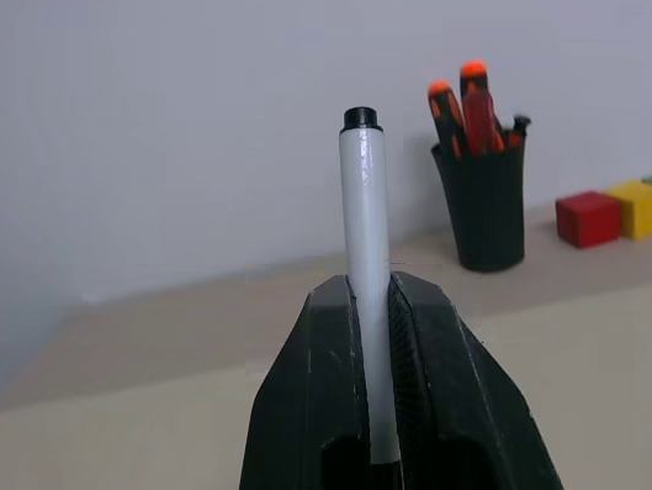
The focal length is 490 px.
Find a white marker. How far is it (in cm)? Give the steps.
Location: (364, 182)
Edge pixels: (359, 107), (380, 463)
Size in pixels = √((380 - 359)² + (463 - 107)²) = 357 px
Real size ≈ 6.9 cm
Depth = focal length × real size / size in pixels = 490 × 6.9 / 357 = 9.5 cm
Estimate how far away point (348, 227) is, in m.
0.099
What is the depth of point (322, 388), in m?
0.064
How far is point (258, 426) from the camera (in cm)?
6.3
